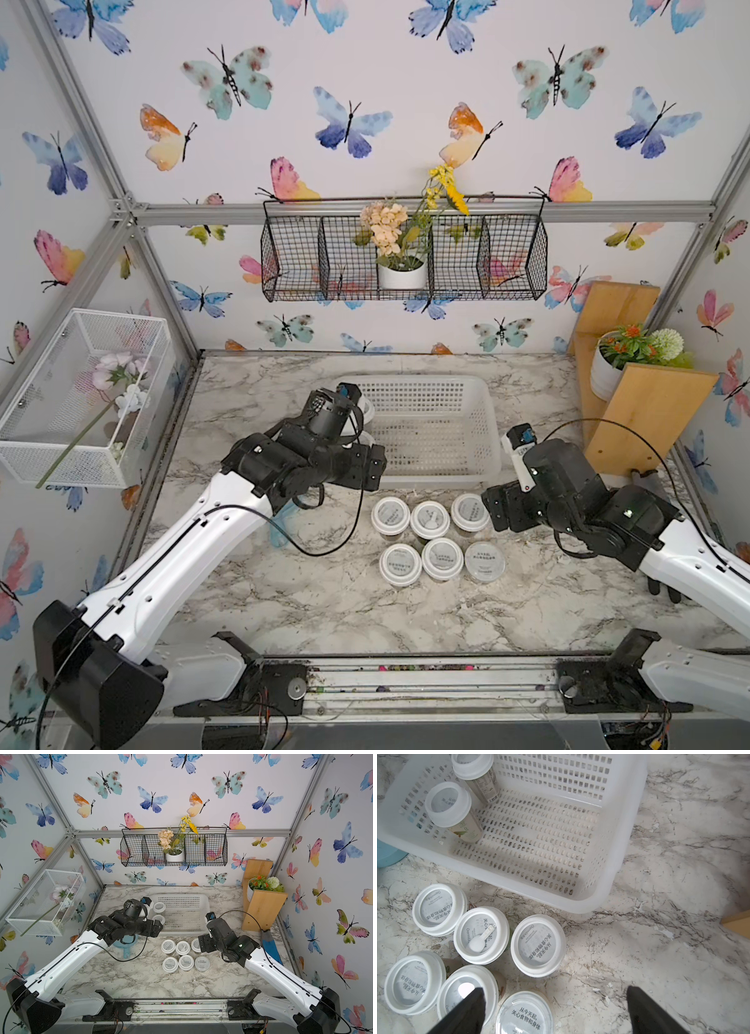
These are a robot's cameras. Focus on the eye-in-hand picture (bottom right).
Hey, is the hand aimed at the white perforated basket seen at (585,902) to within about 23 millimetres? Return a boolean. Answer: false
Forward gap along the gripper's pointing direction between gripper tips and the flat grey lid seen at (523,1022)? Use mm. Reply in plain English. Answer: Roughly 59 millimetres.
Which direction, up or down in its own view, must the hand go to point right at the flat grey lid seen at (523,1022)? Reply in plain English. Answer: It's down.
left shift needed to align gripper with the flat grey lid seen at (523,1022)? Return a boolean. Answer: true
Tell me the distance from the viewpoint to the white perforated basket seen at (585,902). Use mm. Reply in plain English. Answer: Estimated at 186 millimetres.
